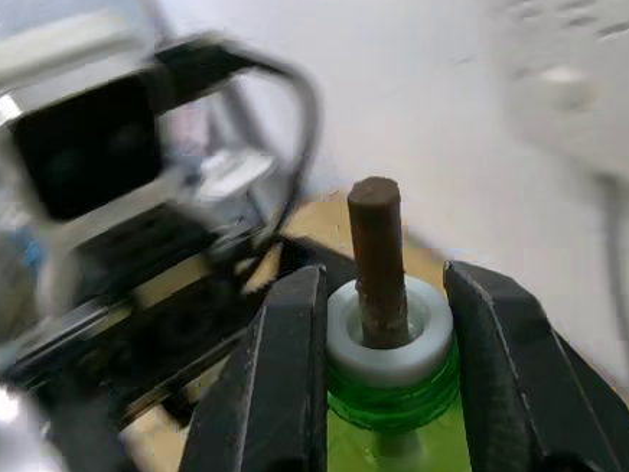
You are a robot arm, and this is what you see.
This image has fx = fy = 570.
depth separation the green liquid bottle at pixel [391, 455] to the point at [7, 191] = 5 cm
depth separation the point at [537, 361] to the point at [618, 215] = 19 cm
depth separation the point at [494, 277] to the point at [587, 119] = 11 cm
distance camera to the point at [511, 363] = 7 cm
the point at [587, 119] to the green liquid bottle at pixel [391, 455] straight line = 16 cm
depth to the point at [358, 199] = 8 cm
